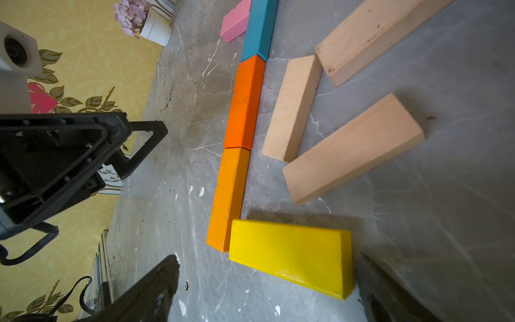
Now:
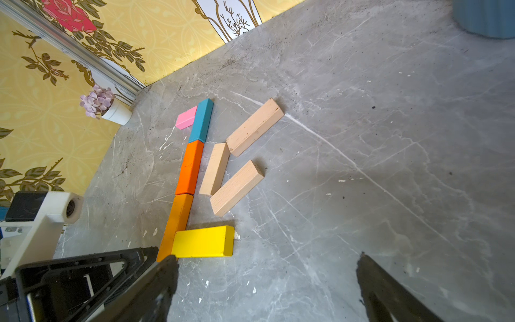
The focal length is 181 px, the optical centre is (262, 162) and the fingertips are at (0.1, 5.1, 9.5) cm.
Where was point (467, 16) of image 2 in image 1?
out of view
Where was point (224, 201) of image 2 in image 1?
[318, 182]
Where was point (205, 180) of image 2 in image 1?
[271, 130]
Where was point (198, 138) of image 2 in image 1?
[256, 52]
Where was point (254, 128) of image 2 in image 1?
[401, 11]
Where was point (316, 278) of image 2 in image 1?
out of view
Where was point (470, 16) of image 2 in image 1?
out of view
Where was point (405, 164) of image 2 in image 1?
out of view
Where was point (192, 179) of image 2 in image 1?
[248, 124]
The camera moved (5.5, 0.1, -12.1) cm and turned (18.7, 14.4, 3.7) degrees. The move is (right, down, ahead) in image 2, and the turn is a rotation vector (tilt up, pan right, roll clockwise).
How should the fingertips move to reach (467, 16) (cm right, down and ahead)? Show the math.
In image 1: out of view, so can't triangulate
Estimated depth ≈ 16.1 cm
Right of the camera ≈ 18.2 cm
Down from the camera ≈ -12.2 cm
Offset = (right, down, depth) - fingertips = (18.2, -12.2, 16.1) - (0.1, 5.1, 9.5) = (18.1, -17.3, 6.6) cm
Between the fingers? no
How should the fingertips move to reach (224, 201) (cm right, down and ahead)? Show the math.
In image 1: (318, 182)
Lens distortion: small
Without the rotation = (318, 182) rotated by (-18.7, -14.4, -3.7) degrees = (276, 242)
Shift in x = 276 - 224 = 52 px
Pixels from centre = 276 - 262 = 14 px
Depth = (focal length × move right - pixels from centre × move ahead) / shift = (181 × 5.5 - 14 × (-12.1)) / 52 = (995.5 - (-169.4)) / 52 = 1164.9 / 52 = 22.4 cm
Right of the camera ≈ -4.7 cm
Down from the camera ≈ 4.5 cm
Offset = (right, down, depth) - fingertips = (-4.7, 4.5, 22.4) - (0.1, 5.1, 9.5) = (-4.8, -0.6, 12.9) cm
Between the fingers? no
